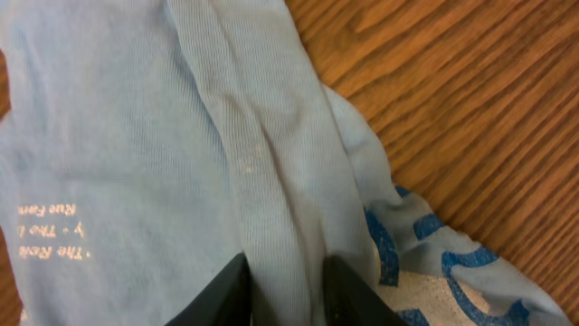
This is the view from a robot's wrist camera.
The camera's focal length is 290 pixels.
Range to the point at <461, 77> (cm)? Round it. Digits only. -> 12
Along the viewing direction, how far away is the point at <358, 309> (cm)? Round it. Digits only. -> 6
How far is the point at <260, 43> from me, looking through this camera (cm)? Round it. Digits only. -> 12
